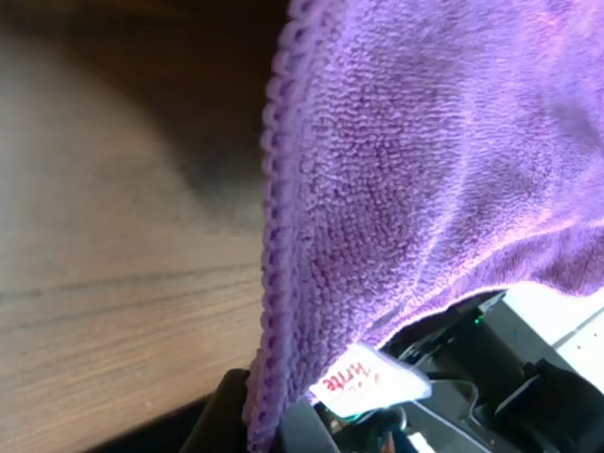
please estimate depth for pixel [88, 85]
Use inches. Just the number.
3.2
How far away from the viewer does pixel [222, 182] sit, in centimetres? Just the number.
12.7
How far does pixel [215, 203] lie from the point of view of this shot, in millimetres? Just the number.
132
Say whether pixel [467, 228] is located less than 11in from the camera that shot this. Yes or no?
yes
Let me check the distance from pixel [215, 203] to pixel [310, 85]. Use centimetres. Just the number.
4.8
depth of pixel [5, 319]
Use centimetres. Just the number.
11.0
